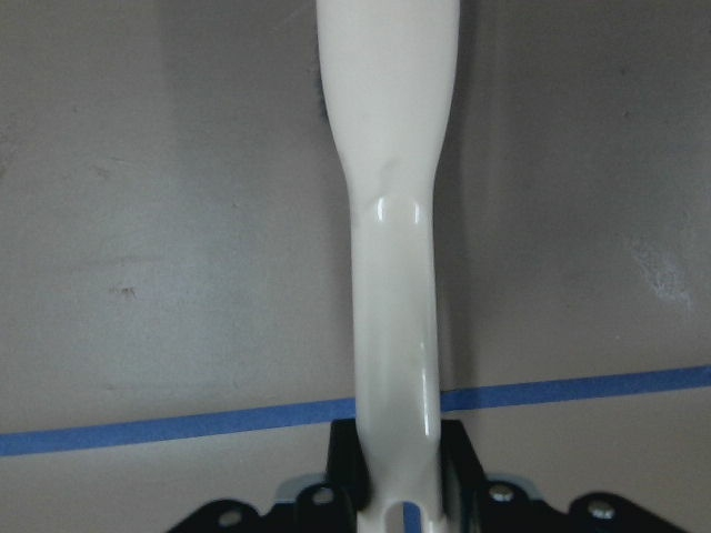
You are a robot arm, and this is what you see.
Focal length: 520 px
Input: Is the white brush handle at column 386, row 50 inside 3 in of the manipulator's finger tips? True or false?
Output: false
